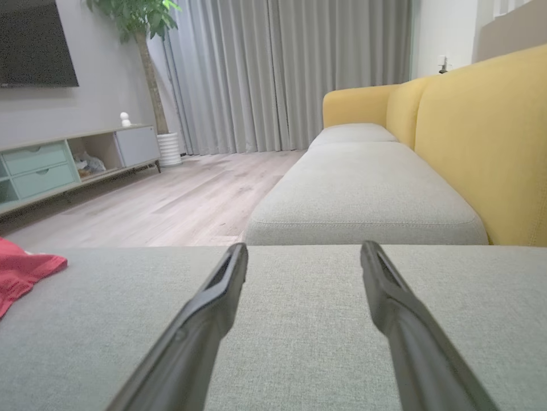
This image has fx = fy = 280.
In this image, the depth of point x=15, y=353 is roughly 0.283 m.
Out of the low TV cabinet at x=38, y=165 and point x=375, y=95, the one further from the camera is point x=375, y=95.
A string stretched from point x=21, y=290 to the low TV cabinet at x=38, y=165 would measure 2.011 m.
The z-distance from the camera to point x=442, y=35 is 1.938 m.
From the lens, point x=531, y=79 is about 0.487 m away.
The camera sees point x=370, y=184 at a depth of 0.731 m.
In the real scene, point x=531, y=79 and point x=15, y=353 are separated by 0.862 m, point to point.
